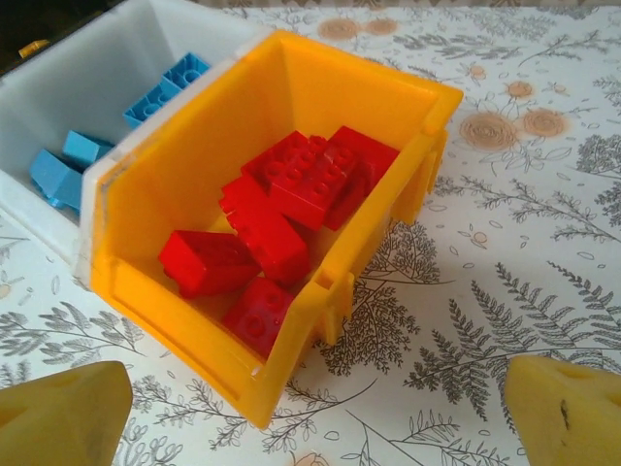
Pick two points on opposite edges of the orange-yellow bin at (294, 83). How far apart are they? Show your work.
Actual size ≈ 18.0 cm
Edges: (156, 336), (378, 65)
Size in pixels = √((378 − 156)² + (336 − 65)²) = 350 px
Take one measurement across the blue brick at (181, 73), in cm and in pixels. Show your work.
Actual size ≈ 3.5 cm
Edges: (163, 89), (200, 59)
Size in pixels = √((200 − 163)² + (89 − 59)²) = 48 px
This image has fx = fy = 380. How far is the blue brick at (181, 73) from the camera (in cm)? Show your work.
Depth = focal length × actual size / size in pixels = 380 × 3.5 / 48 = 27.7 cm
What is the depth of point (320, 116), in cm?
24.8
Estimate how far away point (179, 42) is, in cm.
28.3
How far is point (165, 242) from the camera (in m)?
0.215
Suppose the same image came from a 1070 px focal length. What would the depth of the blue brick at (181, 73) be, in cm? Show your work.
Depth = focal length × actual size / size in pixels = 1070 × 3.5 / 48 = 78.0 cm
